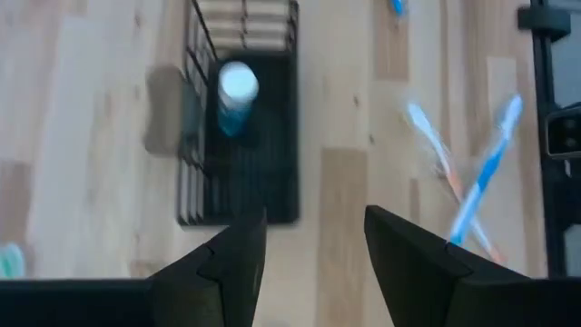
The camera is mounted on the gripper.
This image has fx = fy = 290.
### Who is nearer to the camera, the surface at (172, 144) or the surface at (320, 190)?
surface at (172, 144)

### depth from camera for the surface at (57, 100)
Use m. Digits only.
0.276

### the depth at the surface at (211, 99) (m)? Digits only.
0.282

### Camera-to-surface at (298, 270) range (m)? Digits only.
0.272

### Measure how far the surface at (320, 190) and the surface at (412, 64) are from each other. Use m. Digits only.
0.165

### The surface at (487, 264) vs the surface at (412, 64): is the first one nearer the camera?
Yes.

